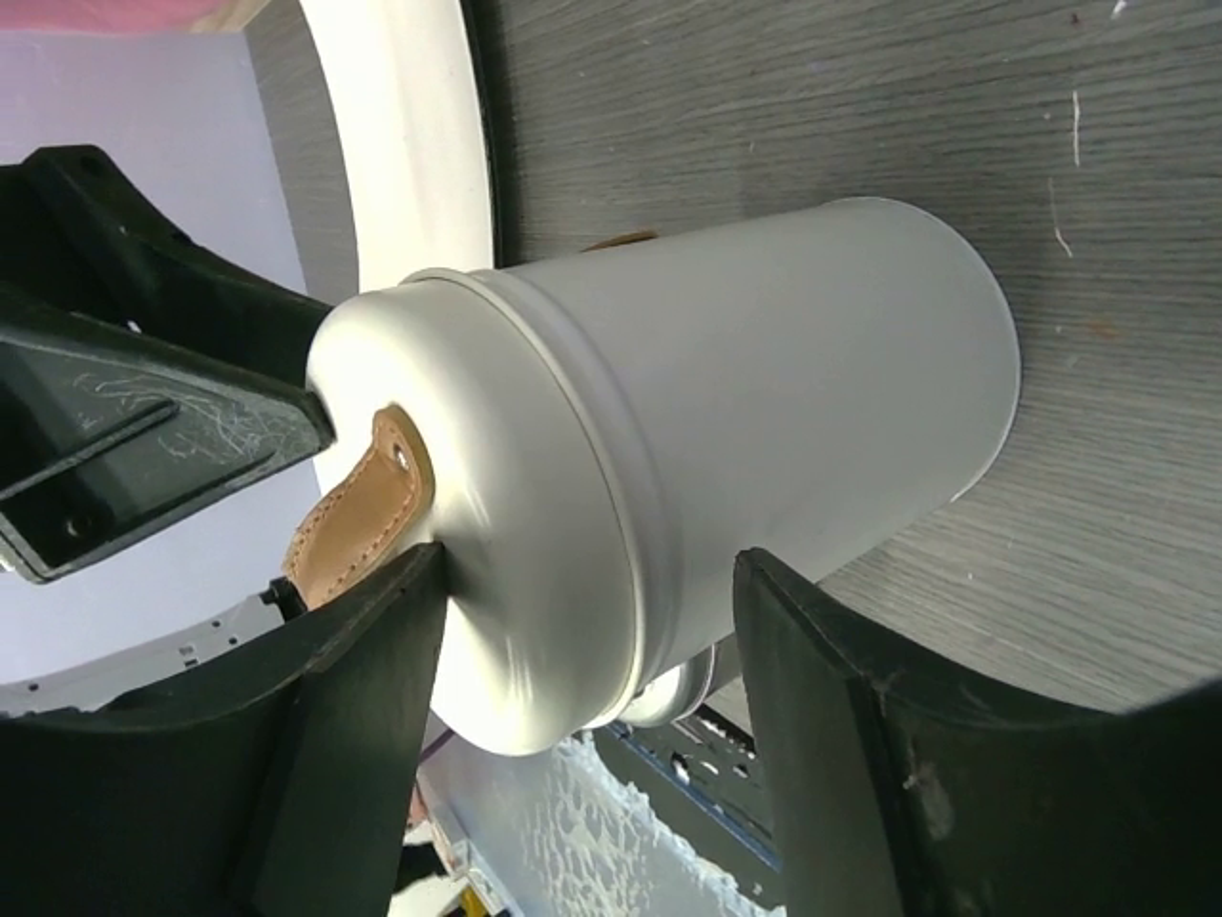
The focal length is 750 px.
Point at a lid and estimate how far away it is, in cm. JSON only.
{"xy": [541, 621], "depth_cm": 13.0}
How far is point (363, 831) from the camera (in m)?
0.094
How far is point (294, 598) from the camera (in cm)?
56.5
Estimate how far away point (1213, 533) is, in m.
0.183
